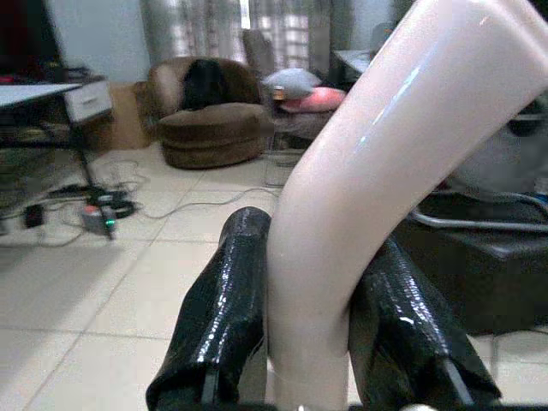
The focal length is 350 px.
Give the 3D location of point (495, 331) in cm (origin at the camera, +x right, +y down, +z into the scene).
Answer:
(61.6, 37.2, 98.1)

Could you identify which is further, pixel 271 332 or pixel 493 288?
pixel 493 288

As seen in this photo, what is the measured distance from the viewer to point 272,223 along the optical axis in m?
0.076

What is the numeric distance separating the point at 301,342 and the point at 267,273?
0.017m

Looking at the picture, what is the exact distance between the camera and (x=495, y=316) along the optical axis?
95.2 centimetres

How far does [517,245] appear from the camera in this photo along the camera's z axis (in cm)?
88.7

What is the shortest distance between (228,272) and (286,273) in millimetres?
12

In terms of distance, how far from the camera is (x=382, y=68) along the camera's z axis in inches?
2.43

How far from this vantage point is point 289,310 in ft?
0.236

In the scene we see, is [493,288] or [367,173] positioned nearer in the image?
[367,173]

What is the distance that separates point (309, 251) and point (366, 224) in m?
0.012

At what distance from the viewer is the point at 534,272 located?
906mm

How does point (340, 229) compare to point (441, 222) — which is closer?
point (340, 229)

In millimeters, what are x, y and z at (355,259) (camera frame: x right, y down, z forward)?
(15, 11, 66)

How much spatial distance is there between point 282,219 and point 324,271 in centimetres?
1.4

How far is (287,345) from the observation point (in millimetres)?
75

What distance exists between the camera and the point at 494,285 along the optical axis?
2.955ft

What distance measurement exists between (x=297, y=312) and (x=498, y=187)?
1040 mm

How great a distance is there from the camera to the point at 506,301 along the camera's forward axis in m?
0.933

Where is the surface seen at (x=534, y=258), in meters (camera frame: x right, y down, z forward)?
(0.654, 0.148, 0.884)
